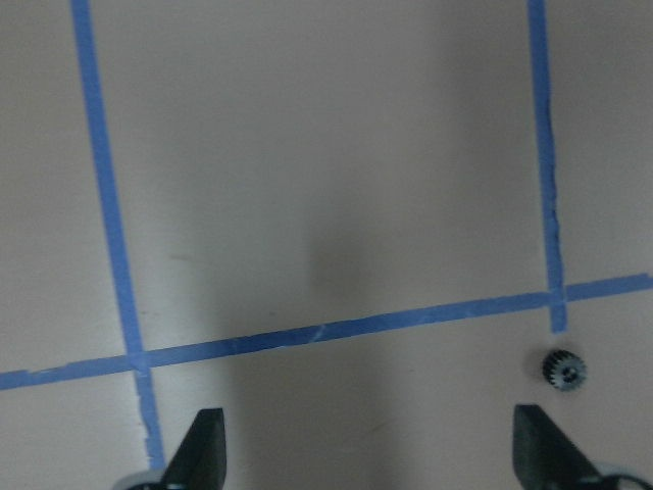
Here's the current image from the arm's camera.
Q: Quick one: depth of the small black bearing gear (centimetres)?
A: ~27.3 cm
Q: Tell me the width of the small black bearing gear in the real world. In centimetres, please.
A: ~2.5 cm
